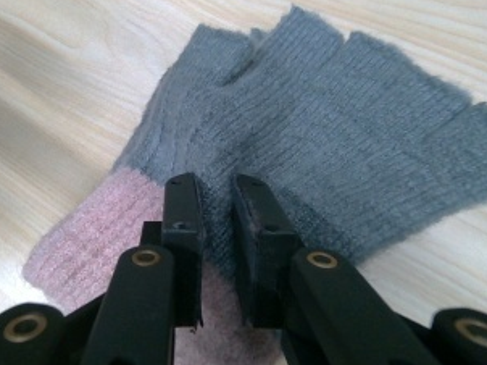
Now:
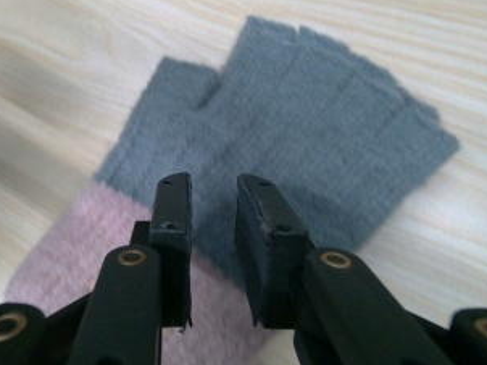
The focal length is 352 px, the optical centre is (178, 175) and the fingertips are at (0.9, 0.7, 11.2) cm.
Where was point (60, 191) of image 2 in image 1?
[55, 173]
